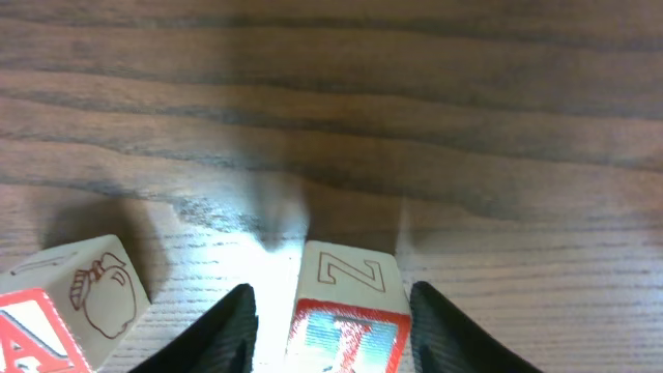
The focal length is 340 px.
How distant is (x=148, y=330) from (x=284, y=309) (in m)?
0.051

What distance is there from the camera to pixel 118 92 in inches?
3.80

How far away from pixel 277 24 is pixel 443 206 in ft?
0.238

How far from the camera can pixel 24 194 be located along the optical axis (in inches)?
4.18

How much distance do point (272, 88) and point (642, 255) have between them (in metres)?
0.130

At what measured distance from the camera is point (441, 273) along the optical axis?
0.113 metres

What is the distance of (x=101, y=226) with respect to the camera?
0.358ft

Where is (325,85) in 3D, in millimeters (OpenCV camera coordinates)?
(-1, -28, 95)

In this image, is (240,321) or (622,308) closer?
(240,321)

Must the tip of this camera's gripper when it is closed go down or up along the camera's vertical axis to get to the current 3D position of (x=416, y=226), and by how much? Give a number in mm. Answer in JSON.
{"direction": "up", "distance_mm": 22}

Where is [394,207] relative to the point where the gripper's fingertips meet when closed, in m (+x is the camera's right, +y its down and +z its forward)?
(0.021, -0.028, 0.011)

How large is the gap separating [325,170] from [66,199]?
0.084m

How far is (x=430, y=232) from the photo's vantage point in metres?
0.108

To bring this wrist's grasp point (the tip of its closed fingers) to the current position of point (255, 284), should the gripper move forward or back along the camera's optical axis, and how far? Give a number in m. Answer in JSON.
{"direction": "forward", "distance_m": 0.020}

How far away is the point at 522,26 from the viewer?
90 mm

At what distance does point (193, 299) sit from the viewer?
11.7 cm

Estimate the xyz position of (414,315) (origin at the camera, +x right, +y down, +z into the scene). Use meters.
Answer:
(0.023, 0.034, 0.088)

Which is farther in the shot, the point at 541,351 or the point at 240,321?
the point at 541,351

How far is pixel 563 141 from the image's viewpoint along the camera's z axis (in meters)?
0.099

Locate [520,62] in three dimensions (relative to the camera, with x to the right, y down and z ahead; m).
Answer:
(0.053, -0.034, 0.093)

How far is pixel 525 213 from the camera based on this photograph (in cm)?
10.6

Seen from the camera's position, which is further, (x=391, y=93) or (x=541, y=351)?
(x=541, y=351)

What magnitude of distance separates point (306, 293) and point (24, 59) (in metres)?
0.102

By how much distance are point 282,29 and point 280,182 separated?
0.044 meters

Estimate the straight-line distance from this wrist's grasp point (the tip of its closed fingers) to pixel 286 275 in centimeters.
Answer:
2.4
